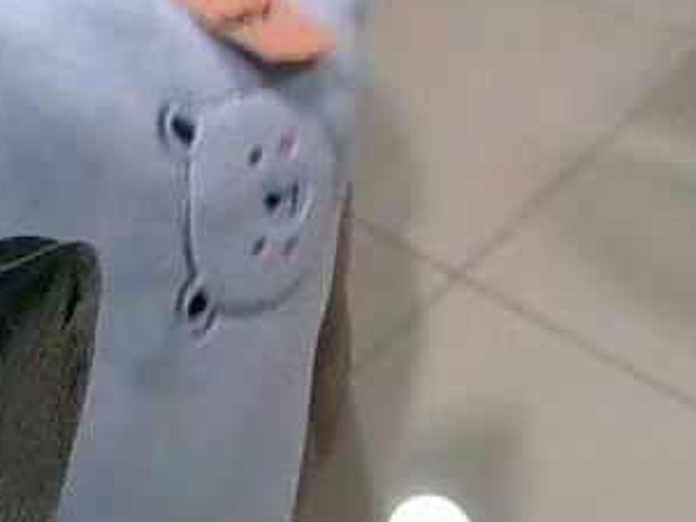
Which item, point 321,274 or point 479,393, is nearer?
point 321,274

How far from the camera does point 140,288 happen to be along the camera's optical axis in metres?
0.290

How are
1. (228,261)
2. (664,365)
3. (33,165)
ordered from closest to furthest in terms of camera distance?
(33,165) < (228,261) < (664,365)

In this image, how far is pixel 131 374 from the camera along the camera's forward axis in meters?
0.298

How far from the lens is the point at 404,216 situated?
1.022 meters

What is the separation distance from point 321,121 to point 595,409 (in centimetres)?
57.2

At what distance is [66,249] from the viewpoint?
9.5 centimetres

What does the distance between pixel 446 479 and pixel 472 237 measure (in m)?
0.284

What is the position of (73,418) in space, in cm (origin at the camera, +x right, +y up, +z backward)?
(-2.9, -1.6, -10.0)

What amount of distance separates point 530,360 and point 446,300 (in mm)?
107

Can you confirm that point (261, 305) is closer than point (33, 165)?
No

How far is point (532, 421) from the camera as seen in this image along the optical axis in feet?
2.700

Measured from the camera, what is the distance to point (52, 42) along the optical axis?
271mm

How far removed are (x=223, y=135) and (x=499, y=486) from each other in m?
0.558

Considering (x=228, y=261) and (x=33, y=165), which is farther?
(x=228, y=261)

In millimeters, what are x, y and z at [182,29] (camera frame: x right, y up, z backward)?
(-53, 74, -296)

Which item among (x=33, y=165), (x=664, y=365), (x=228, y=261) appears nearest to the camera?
(x=33, y=165)

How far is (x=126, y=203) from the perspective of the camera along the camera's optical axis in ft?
0.916

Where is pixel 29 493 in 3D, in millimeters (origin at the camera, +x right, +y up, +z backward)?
(-27, -20, -81)

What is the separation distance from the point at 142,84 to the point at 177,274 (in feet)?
0.197

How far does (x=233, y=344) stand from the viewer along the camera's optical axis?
321 millimetres

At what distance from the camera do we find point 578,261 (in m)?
0.946

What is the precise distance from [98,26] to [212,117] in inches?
1.72
